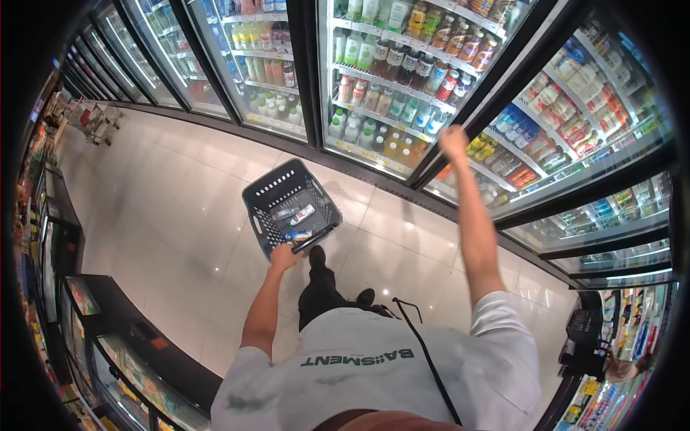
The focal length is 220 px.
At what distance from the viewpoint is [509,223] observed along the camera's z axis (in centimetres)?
133.6

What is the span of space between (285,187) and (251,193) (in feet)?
0.919

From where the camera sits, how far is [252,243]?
143.8cm

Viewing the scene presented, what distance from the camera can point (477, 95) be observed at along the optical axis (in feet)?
1.766

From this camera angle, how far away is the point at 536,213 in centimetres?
112.4

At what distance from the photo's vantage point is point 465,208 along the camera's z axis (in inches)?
17.39

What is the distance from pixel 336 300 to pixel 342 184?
1.098m

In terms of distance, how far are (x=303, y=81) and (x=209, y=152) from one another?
1369 millimetres

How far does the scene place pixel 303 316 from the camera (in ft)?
2.242

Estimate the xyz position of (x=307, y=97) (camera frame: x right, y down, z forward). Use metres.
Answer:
(-0.196, -0.572, 0.875)

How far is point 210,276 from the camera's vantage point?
1810mm

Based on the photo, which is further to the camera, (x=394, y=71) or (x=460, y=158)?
(x=394, y=71)

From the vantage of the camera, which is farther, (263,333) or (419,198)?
(419,198)

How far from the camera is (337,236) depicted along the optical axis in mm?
1567

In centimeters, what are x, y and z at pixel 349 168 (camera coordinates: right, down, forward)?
(-0.6, -40.3, 160.2)

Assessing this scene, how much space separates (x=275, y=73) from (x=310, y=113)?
447 millimetres

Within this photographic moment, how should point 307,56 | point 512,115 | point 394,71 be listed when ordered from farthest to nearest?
1. point 394,71
2. point 512,115
3. point 307,56

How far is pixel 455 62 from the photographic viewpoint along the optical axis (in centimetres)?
61.4

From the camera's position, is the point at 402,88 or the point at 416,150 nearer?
the point at 402,88

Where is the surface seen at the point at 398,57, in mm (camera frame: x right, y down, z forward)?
(203, -703, 725)

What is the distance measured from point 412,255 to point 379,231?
294 mm

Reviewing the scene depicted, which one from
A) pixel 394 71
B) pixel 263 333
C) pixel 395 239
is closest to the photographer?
pixel 263 333

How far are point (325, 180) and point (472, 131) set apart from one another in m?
1.210
